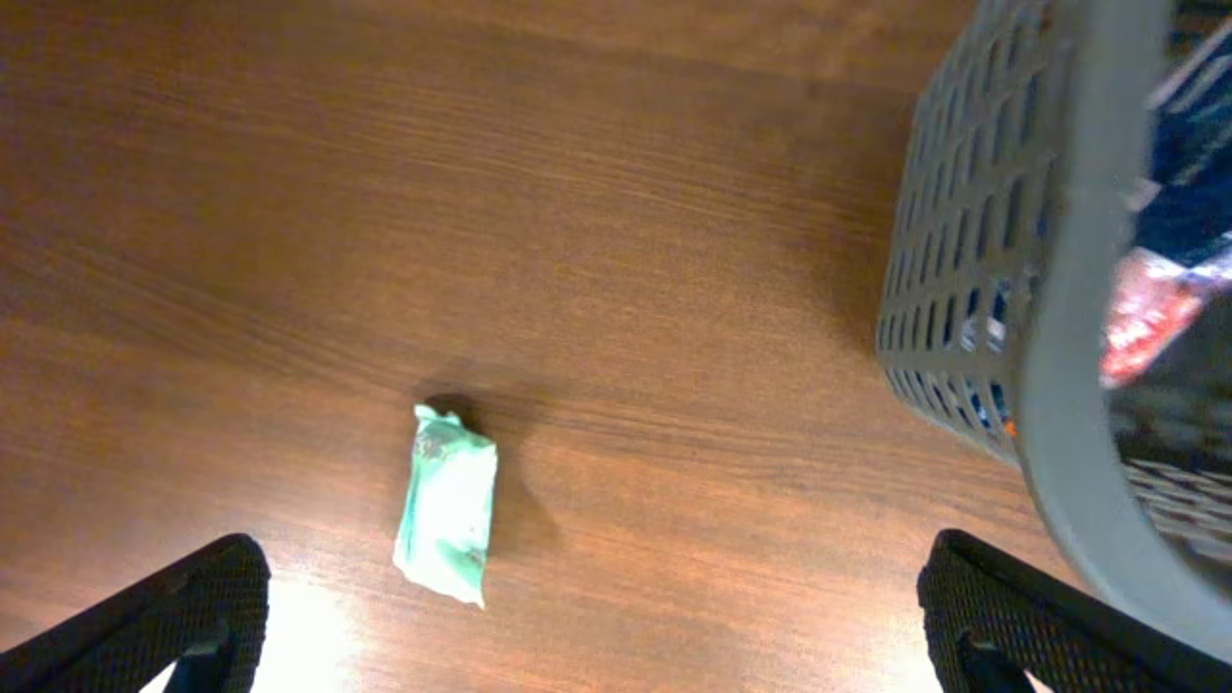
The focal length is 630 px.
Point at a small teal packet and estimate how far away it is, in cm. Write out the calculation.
Pixel: (447, 516)
Opposite edges: (437, 591), (453, 415)
Span in pixels = sqrt((453 - 437)^2 + (591 - 415)^2) = 177 px
True span: about 11.5 cm
Distance from the camera = focal length * true span / span in pixels = 630 * 11.5 / 177 = 40.9 cm
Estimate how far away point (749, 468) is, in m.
0.422
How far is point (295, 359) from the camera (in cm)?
45.2
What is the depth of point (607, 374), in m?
0.432
